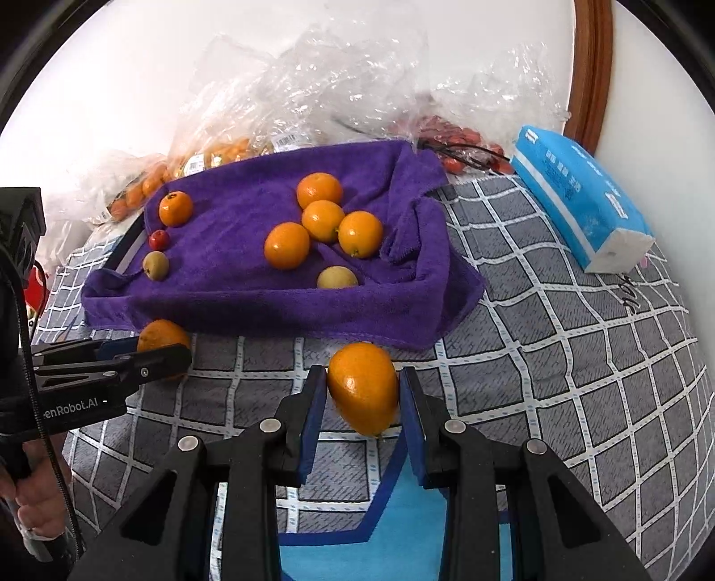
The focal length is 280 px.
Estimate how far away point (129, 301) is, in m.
0.16
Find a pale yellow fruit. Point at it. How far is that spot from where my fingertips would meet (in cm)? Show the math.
Where the fingertips would meet: pixel (364, 380), depth ≈ 12.9 cm
Pale yellow fruit: pixel (336, 277), depth ≈ 16.5 cm
Ahead = object depth − fingertip depth = 16.5 − 12.9 = 3.6 cm
Right of the fingertips ≈ -1.7 cm
Down from the fingertips ≈ -5.3 cm
Distance = √(ahead² + right² + down²) = √(3.6² + (-1.7)² + (-5.3)²) = 6.6 cm
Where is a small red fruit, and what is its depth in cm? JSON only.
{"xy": [160, 237], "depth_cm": 22.8}
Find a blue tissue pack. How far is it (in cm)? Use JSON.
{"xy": [540, 164], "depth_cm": 19.5}
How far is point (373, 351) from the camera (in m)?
0.12
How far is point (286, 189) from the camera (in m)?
0.27
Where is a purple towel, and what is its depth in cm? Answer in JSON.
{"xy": [418, 289], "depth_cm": 13.6}
